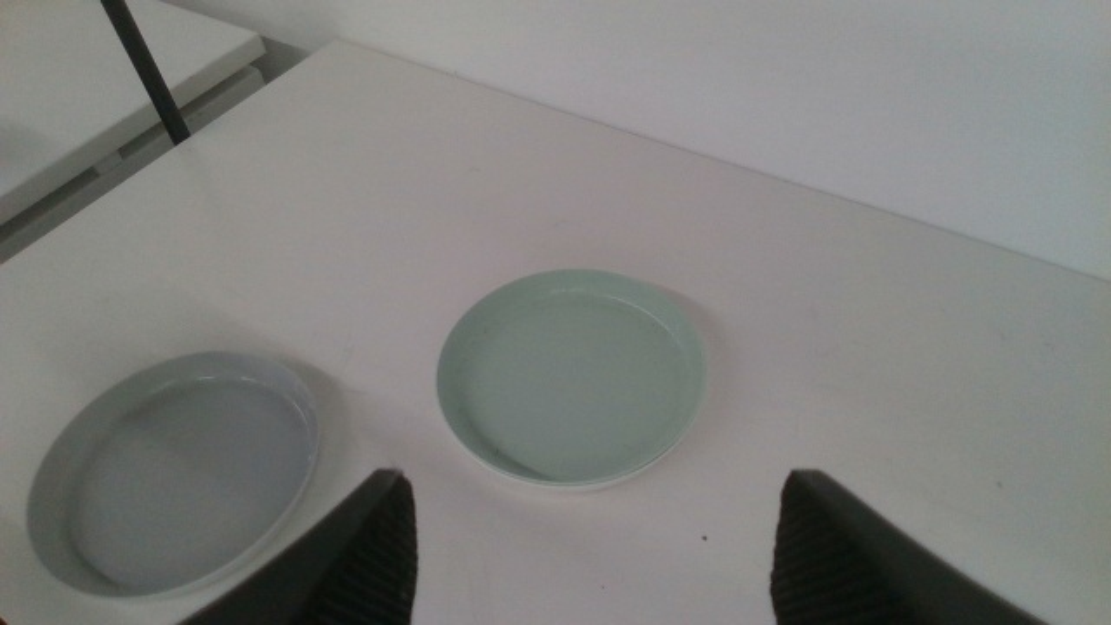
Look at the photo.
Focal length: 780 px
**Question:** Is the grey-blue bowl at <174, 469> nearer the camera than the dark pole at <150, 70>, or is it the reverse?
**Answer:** That's the grey-blue bowl.

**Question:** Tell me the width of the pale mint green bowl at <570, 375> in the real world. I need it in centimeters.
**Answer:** Somewhere near 18.3 centimeters.

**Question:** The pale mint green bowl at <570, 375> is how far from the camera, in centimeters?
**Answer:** Around 55.0 centimeters.

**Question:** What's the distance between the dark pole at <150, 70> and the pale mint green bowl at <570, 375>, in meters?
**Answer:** approx 0.519 meters

